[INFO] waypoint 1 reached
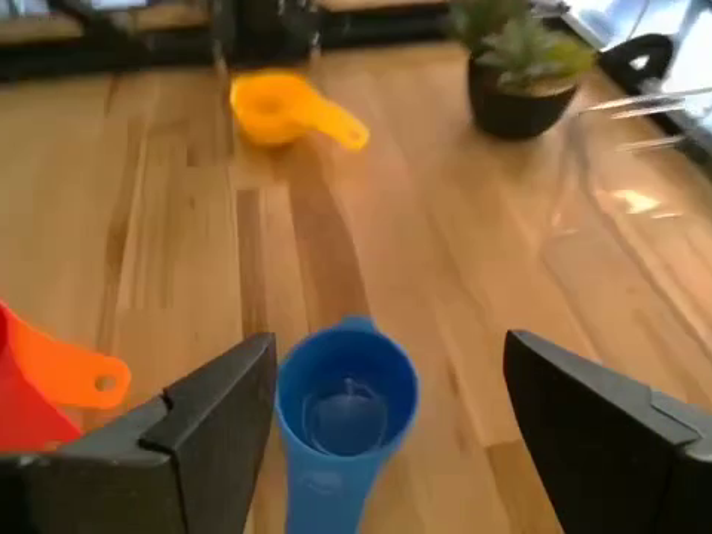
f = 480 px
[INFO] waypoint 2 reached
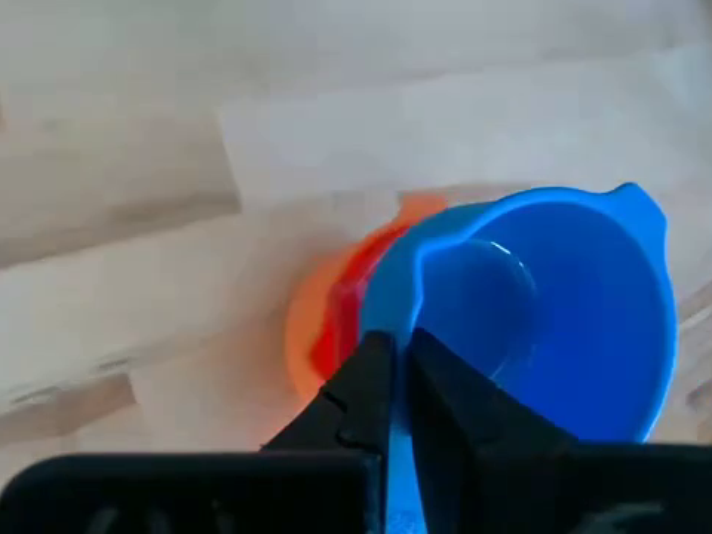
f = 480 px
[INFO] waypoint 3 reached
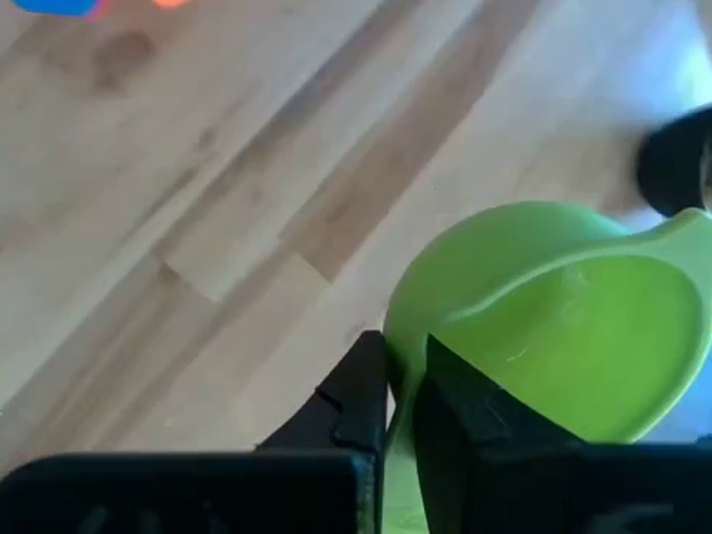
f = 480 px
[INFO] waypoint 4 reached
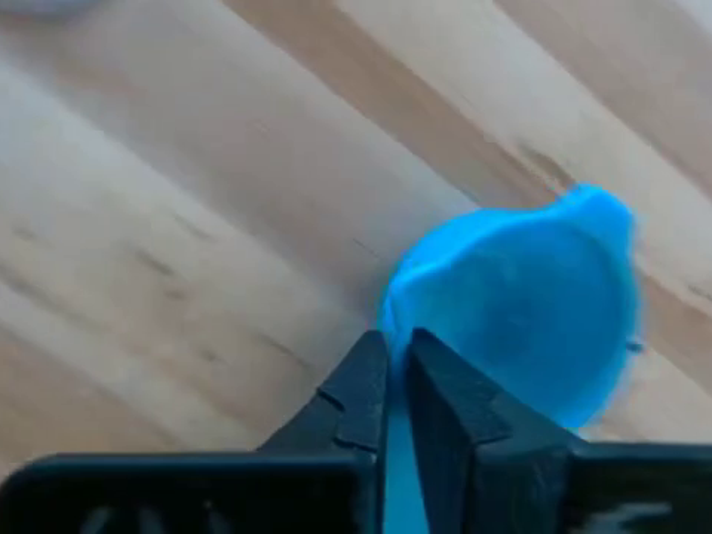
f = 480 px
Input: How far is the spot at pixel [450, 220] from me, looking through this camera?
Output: 13.5 centimeters or so.
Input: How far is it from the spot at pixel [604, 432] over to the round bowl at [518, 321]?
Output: My estimate is 5.6 centimeters.
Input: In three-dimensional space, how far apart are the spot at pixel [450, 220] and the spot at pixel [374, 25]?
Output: My estimate is 5.5 centimeters.
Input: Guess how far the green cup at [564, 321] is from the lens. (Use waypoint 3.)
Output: 12.6 centimeters from the camera.
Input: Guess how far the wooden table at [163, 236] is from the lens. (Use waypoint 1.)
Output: That's 37.9 centimeters.
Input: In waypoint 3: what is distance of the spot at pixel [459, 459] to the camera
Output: Around 6.5 centimeters.
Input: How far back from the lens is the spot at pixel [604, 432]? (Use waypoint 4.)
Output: I'd say 15.3 centimeters.
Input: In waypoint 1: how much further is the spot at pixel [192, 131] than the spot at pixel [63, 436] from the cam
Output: About 23.6 centimeters further away.
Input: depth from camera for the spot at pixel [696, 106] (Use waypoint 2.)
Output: Depth: 34.4 centimeters.
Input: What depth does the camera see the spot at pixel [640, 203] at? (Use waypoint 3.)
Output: Around 42.5 centimeters.
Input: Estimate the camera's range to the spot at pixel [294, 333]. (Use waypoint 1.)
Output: Close to 32.5 centimeters.
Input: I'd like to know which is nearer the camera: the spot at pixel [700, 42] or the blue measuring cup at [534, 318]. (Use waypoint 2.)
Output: It looks like the blue measuring cup at [534, 318] is nearer.
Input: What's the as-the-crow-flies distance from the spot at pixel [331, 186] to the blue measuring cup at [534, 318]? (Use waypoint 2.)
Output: Looks like 10.1 centimeters.
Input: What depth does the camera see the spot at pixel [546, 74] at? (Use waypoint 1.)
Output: Close to 39.8 centimeters.
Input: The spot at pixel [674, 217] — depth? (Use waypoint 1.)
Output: The depth is 39.5 centimeters.
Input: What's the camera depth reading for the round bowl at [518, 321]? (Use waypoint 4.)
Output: I'd estimate 13.1 centimeters.
